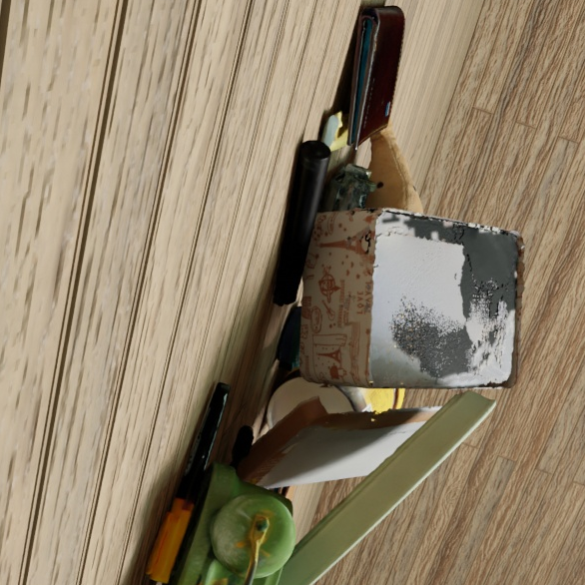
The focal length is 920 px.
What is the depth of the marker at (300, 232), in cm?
61.4
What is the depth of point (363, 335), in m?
0.657
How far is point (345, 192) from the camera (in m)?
0.742
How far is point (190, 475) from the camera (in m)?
0.543
